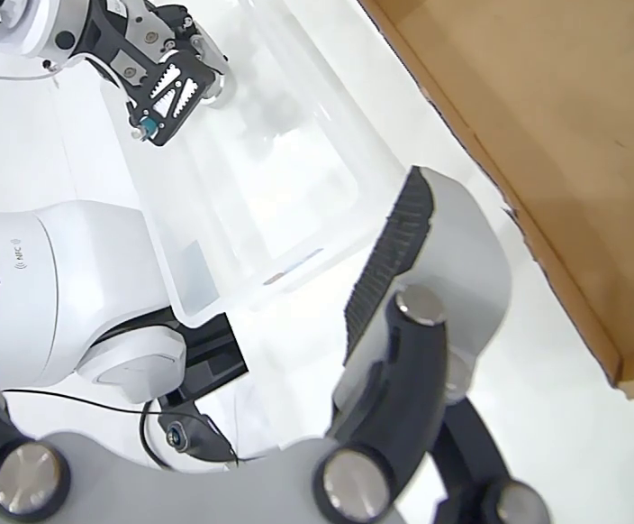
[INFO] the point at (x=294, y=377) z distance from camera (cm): 42
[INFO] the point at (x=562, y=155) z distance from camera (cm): 30
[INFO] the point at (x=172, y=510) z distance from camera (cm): 6
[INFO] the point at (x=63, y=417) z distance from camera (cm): 180
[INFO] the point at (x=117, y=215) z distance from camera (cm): 52
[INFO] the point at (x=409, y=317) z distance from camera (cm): 8
